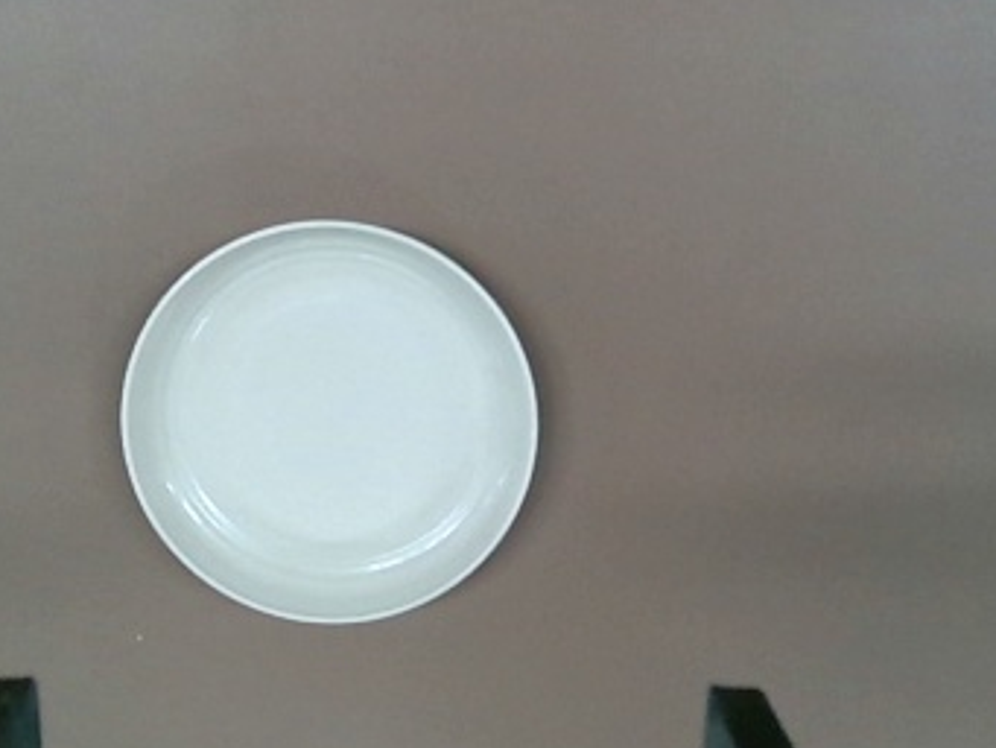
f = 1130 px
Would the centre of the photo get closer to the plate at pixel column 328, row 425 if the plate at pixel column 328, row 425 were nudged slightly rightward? Yes.
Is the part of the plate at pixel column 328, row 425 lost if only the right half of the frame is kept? Yes.
